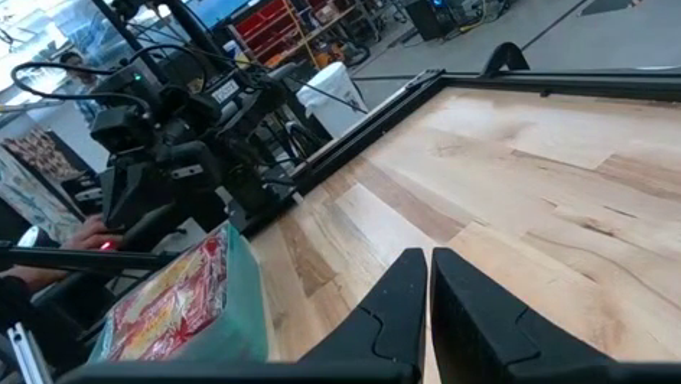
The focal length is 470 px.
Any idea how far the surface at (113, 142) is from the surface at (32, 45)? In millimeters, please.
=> 4879
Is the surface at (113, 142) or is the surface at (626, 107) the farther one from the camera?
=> surface at (113, 142)
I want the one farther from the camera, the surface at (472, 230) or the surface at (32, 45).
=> surface at (32, 45)
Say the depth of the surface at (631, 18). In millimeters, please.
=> 2653
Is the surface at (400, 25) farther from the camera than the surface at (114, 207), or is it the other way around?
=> surface at (400, 25)
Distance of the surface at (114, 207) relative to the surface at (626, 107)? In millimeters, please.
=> 539
